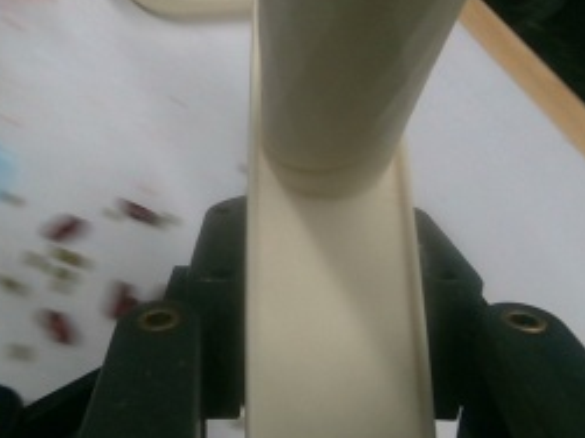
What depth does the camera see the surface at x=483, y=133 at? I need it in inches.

14.0 inches, roughly.

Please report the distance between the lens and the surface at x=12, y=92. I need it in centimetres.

Its depth is about 24.3 centimetres.

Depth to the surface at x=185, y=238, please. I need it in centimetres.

23.1 centimetres, roughly.

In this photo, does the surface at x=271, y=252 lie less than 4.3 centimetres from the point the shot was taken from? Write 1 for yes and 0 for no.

0

